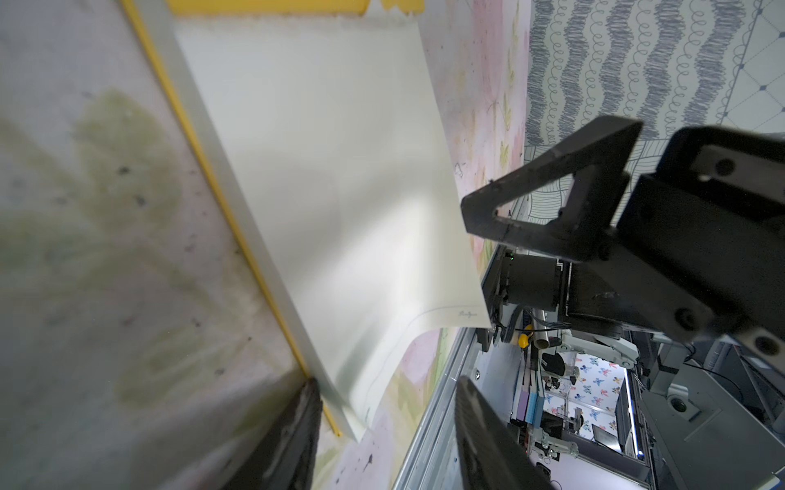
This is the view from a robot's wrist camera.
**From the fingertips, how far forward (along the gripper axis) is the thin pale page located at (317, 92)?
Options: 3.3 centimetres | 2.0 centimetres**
2.0 centimetres

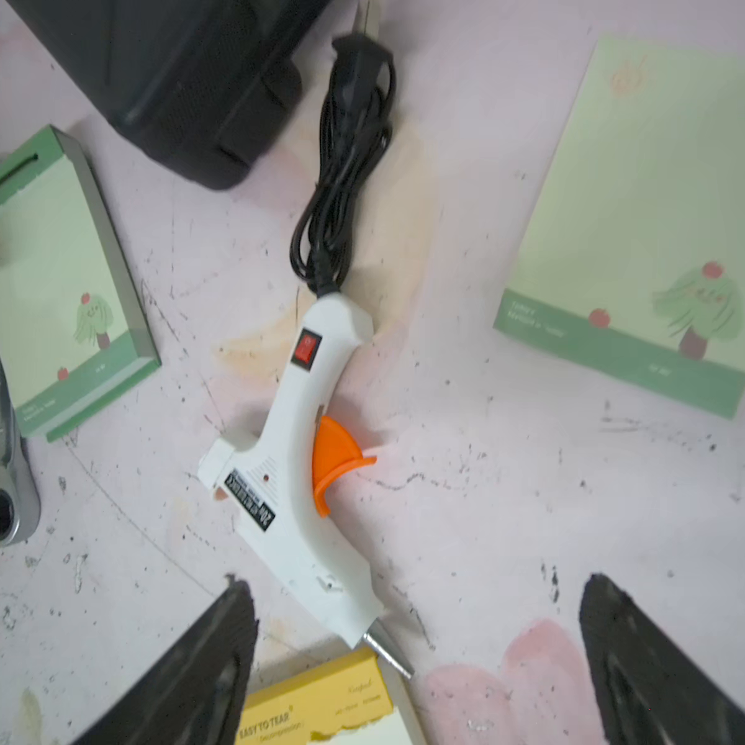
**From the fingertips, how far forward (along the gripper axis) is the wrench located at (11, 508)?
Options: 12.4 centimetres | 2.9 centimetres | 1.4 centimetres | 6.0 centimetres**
12.4 centimetres

